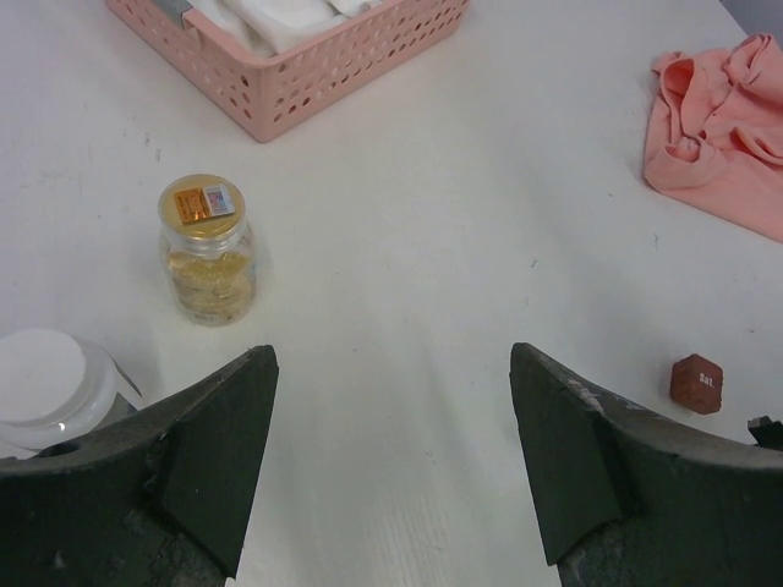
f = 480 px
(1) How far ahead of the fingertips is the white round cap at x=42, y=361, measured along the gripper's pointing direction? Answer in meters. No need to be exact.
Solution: 0.02m.
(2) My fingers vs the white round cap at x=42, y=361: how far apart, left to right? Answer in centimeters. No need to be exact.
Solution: Left by 14cm.
